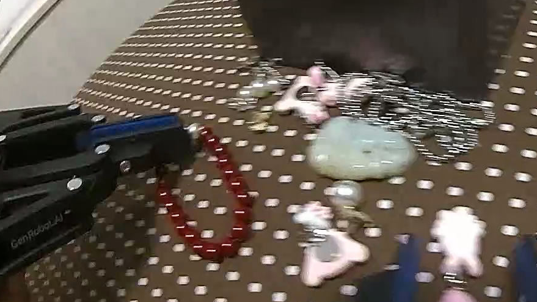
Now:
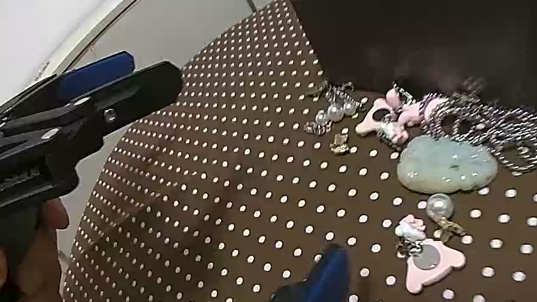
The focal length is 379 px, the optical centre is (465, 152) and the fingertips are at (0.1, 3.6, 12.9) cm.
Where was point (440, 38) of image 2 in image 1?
[370, 13]
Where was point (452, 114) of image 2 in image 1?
[373, 96]
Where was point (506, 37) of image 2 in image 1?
[431, 14]
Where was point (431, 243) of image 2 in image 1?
[334, 233]
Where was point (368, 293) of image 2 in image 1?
[267, 282]
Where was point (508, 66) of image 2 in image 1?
[433, 47]
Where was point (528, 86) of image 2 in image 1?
[455, 69]
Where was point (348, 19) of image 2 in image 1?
out of view
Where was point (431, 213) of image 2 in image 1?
[337, 201]
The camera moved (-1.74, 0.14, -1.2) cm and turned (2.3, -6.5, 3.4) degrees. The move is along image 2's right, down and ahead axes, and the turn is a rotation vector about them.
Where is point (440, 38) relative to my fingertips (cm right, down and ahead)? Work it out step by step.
Same point in image 1: (370, 13)
Lens distortion: too large to triangulate
Estimated depth ≈ 16.5 cm
Right of the camera = (x - centre x) * depth / focal length = (440 - 465) * 16.5 / 379 = -1.1 cm
Down from the camera = (y - centre y) * depth / focal length = (38 - 152) * 16.5 / 379 = -5.0 cm
Offset = (right, down, depth) - fingertips = (-1.1, -5.0, 16.5) - (0.1, 3.6, 12.9) = (-1.2, -8.6, 3.6) cm
Between the fingers? no
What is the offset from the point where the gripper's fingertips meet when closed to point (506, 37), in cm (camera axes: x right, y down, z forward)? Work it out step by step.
Same point in image 1: (431, 14)
Lens distortion: too large to triangulate
Estimated depth ≈ 15.3 cm
Right of the camera ≈ 1.7 cm
Down from the camera ≈ -4.8 cm
Offset = (right, down, depth) - fingertips = (1.7, -4.8, 15.3) - (0.1, 3.6, 12.9) = (1.6, -8.4, 2.4) cm
Between the fingers? no
